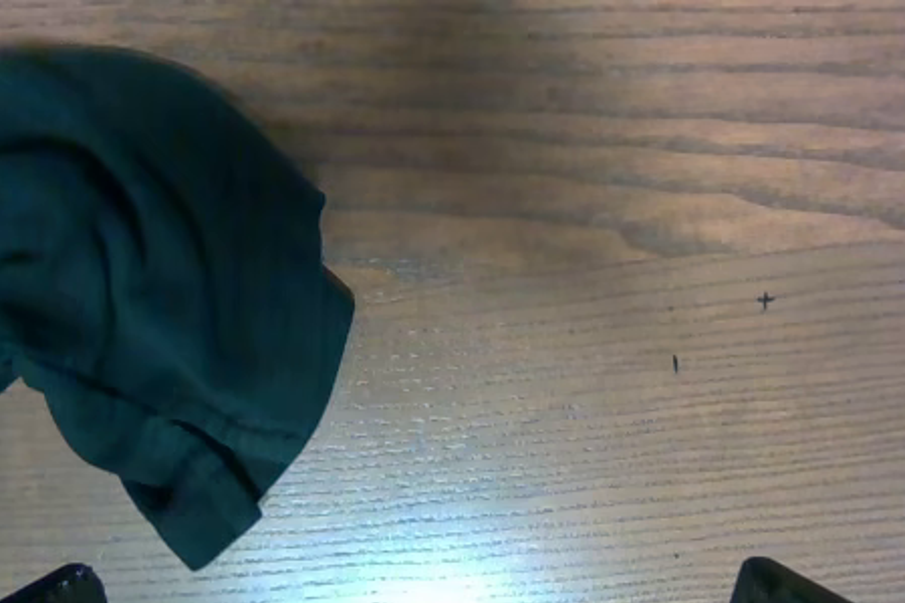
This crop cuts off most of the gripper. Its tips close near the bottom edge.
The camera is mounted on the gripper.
Tell me whether the jaws would still fall short of the garment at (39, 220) once pushed 200 mm along their axis. Answer: no
If you want to line up with the garment, is it a left or a right move? Answer: The garment? left.
